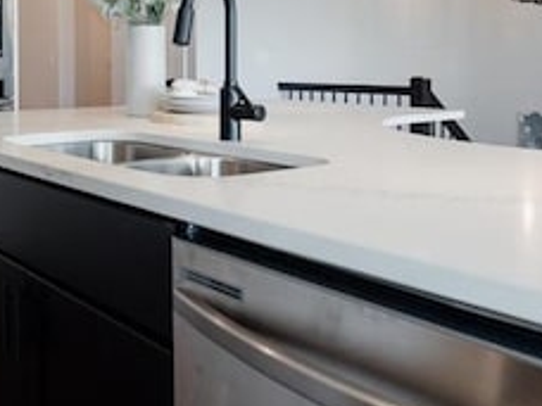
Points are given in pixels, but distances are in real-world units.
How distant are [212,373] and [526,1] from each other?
632 centimetres

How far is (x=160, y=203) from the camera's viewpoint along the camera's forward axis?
38.9 inches

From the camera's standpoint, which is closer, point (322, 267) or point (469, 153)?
point (322, 267)

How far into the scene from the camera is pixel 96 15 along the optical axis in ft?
19.2

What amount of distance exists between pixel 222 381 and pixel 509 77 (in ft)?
21.8

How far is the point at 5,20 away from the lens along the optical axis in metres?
3.62

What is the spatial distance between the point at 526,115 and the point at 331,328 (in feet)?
21.6

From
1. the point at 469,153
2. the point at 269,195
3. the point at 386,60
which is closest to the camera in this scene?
the point at 269,195

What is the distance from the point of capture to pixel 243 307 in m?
0.90

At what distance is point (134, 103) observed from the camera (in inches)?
88.6

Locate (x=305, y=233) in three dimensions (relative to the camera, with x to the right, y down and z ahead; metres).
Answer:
(0.03, 0.03, 0.81)

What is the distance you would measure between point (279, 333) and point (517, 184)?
48 cm

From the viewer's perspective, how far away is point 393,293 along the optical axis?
2.56 ft

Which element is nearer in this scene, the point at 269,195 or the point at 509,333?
the point at 509,333

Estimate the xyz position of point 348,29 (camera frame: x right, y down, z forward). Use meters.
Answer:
(0.61, -1.44, 5.90)

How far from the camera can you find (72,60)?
5941 mm

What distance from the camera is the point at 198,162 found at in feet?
5.56

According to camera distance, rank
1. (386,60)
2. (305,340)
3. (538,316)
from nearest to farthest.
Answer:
1. (538,316)
2. (305,340)
3. (386,60)

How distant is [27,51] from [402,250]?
627cm

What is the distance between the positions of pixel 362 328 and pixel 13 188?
0.82 meters

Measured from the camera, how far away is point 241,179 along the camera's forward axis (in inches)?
44.1

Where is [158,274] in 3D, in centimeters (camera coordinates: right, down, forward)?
(-17, 10, 103)

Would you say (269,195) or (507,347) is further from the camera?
(269,195)
